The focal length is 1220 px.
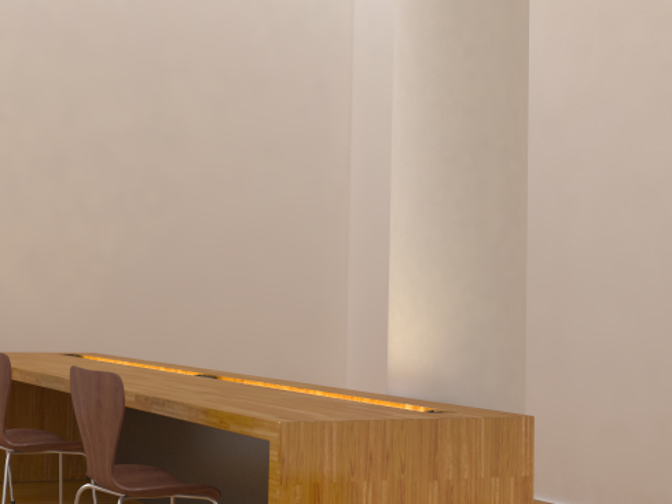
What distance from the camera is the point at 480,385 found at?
12.1 ft

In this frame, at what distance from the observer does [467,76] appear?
3.73 m

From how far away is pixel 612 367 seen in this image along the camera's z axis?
5469 millimetres

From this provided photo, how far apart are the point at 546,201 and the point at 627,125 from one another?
1.94 ft

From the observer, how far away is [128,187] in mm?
6546

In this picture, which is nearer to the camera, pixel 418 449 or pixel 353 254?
pixel 418 449

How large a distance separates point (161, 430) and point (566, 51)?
256cm

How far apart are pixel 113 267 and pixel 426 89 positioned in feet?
10.3

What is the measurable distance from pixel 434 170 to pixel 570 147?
2.15 meters

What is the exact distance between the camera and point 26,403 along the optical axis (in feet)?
18.7

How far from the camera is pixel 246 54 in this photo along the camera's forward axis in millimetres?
6955

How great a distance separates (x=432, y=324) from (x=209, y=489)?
88 cm

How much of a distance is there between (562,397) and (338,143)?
2.27 metres

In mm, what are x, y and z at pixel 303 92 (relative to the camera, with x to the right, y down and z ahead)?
(-195, -938, 7151)

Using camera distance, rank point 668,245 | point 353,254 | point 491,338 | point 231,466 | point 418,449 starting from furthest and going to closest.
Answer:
point 353,254 > point 668,245 > point 231,466 > point 491,338 > point 418,449

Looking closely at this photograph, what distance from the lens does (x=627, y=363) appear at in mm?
5397

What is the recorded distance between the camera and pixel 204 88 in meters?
6.80

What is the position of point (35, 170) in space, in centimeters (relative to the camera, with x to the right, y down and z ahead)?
(-157, -42, 626)

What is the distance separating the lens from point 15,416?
18.6ft

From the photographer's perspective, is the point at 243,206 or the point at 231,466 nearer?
the point at 231,466

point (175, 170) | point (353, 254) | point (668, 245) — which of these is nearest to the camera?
point (668, 245)

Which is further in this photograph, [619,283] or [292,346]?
[292,346]

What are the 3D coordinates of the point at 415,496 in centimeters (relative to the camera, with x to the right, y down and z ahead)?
(19, 60, 303)
